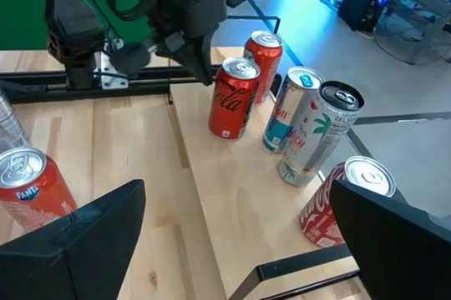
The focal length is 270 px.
- the red cola can at (238,73) how wide
Use mm. Roughly is fine.
- ~62 millimetres.
- Whats the length of the red cola can at (238,73)
Use mm. Roughly is fine.
- ~127 millimetres.
- Find the distance between the blue Red Bull can at (299,92) and the red cola can at (238,73). Use mm. Roughly is fine.
- ~86 millimetres.
- How far does the camera sit from the red cola can at (238,73), in mm? Roughly is fine.
- ~373 millimetres.
